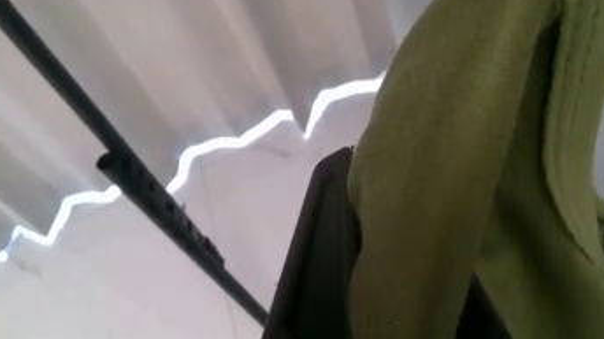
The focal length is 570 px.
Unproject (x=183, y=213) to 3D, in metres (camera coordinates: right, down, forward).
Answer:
(-0.153, 0.057, 0.742)

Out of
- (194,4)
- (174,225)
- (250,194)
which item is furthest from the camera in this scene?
(250,194)

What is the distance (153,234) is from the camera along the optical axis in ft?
4.945

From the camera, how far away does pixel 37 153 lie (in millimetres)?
1494

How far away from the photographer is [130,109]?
143.9 cm

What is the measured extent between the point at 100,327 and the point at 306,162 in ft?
2.145

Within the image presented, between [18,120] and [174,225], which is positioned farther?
[18,120]

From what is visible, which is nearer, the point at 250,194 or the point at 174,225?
the point at 174,225

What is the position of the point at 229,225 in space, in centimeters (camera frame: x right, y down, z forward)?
(-18.5, 14.5, 146.6)

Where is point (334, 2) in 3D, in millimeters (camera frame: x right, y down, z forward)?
(79, -399, 1381)

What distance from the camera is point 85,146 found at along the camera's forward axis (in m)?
1.515

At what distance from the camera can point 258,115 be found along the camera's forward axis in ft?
5.246

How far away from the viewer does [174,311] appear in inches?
53.38

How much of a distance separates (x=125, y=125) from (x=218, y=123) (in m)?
0.265

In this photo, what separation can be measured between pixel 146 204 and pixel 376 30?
0.963 m

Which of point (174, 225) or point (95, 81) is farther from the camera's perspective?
point (95, 81)

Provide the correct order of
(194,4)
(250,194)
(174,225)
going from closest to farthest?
(174,225) → (194,4) → (250,194)

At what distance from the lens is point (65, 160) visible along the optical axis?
5.044 feet

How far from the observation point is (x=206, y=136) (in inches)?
63.90

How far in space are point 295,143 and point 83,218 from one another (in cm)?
63.2

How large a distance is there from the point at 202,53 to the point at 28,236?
0.734m

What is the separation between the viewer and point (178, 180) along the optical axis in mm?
1592

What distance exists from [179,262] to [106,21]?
594 mm
